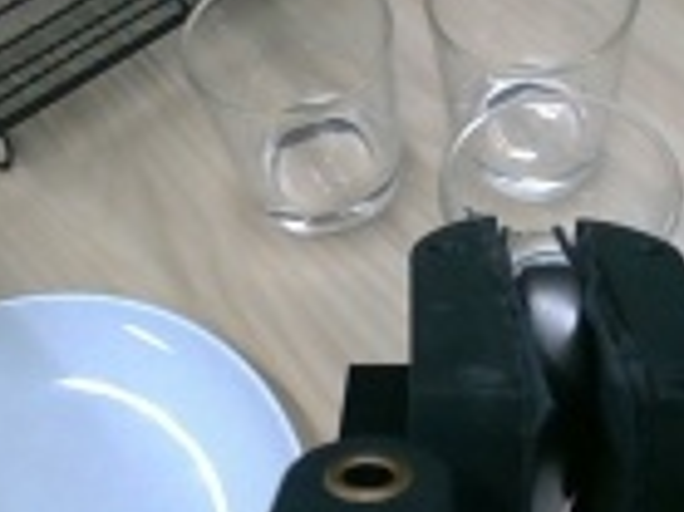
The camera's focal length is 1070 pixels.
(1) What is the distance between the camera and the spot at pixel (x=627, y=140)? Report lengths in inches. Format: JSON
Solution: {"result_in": 13.3}
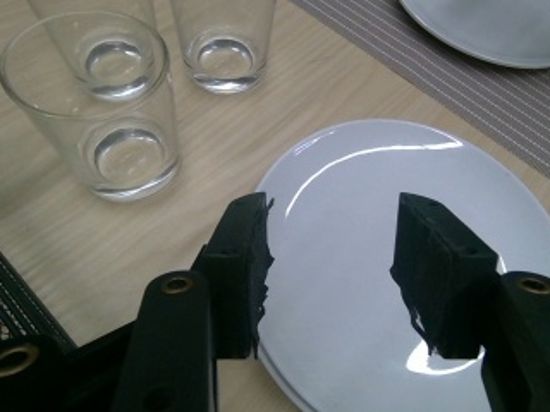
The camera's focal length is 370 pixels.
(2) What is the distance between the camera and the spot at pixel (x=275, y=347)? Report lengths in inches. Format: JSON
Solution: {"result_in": 7.3}
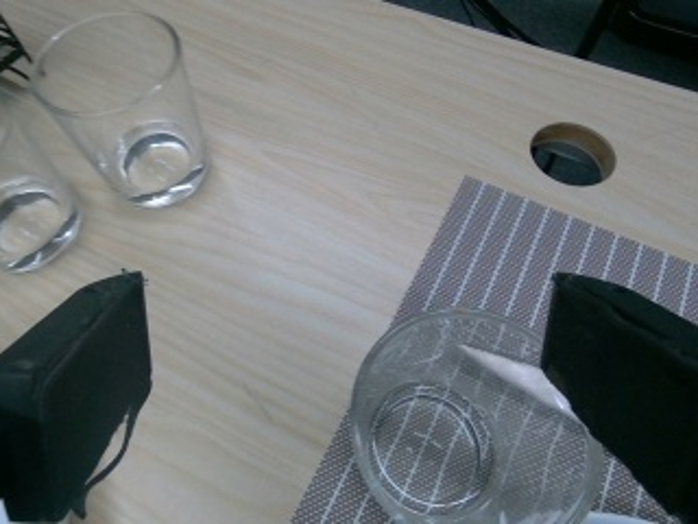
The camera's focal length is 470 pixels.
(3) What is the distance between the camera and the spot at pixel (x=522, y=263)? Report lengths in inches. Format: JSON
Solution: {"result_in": 10.6}
